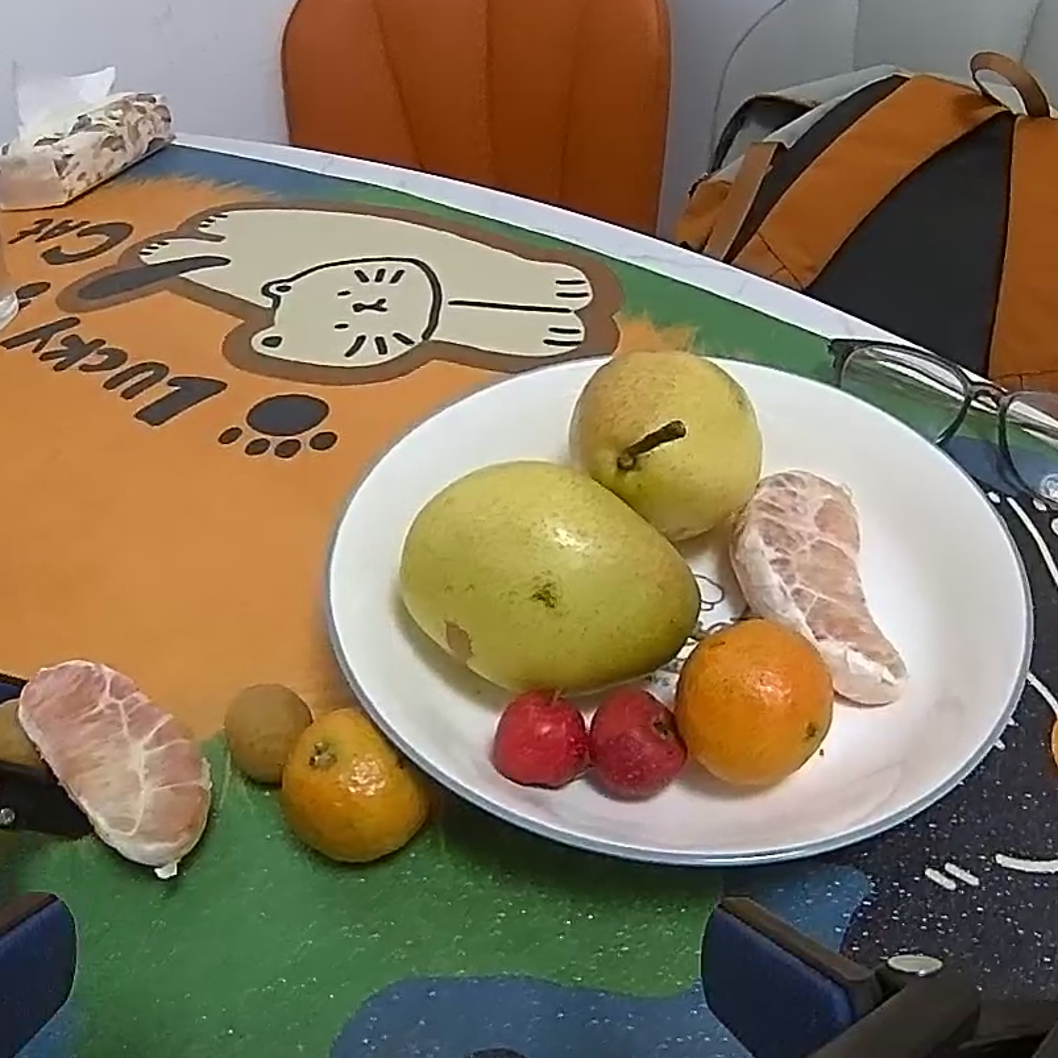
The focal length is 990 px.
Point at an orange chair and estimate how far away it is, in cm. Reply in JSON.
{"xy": [488, 36], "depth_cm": 99.1}
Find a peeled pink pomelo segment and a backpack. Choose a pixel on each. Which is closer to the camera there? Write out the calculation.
Peeled pink pomelo segment: at (125, 780), depth ≈ 25.5 cm
Backpack: at (949, 207), depth ≈ 53.4 cm
Depths: 25.5 < 53.4
Answer: peeled pink pomelo segment
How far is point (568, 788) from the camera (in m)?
0.255
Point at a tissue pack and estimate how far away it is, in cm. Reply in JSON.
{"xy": [79, 148], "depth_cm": 67.0}
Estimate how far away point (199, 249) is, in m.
0.569
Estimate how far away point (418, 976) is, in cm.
23.7
